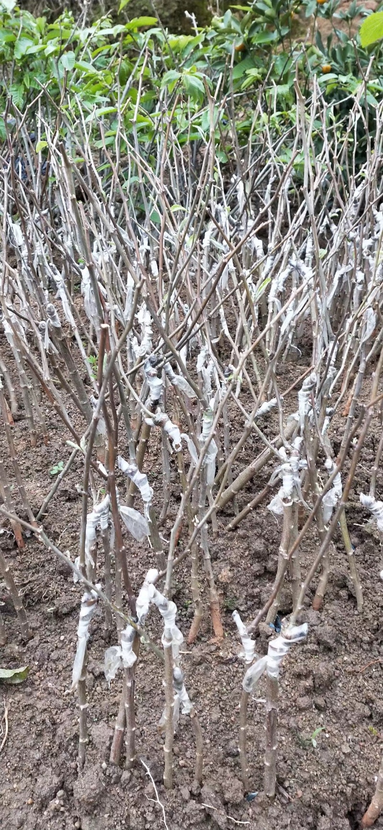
> How far from the camera would you say the plastic grafting wrap at [83, 633] is? Measure in centimeters. Digits only.
65.3
> Please estimate the real-world length of the plastic grafting wrap at [83, 633], taking its longest visible dimension. Measure in centimeters. Digits only.
9.5
